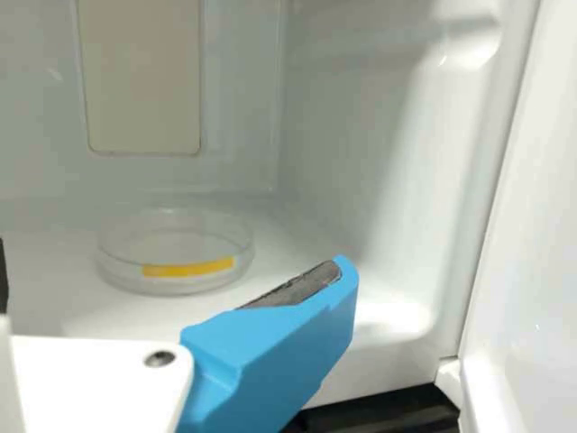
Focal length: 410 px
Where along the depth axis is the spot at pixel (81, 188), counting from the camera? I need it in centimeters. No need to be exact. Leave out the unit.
37

